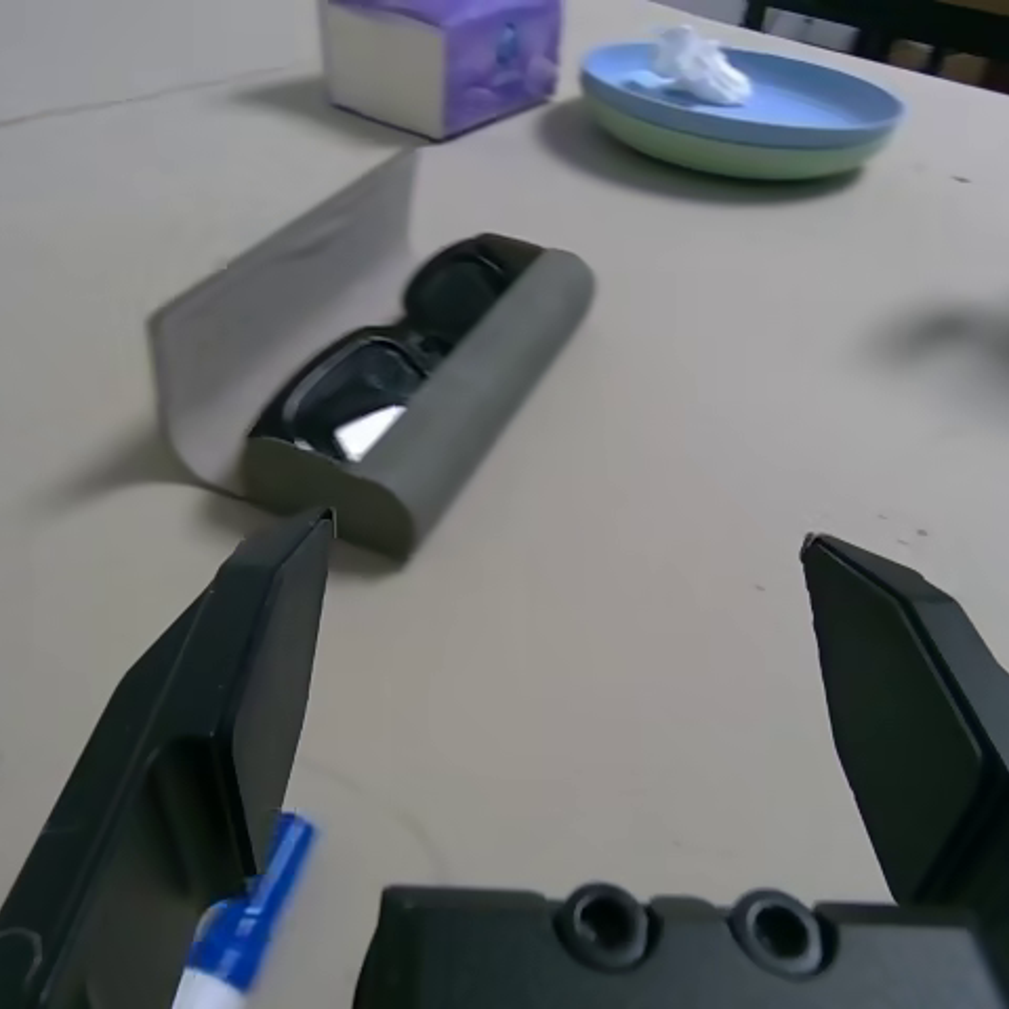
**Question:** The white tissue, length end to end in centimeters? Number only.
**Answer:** 7.1

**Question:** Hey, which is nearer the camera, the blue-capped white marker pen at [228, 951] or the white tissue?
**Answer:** blue-capped white marker pen

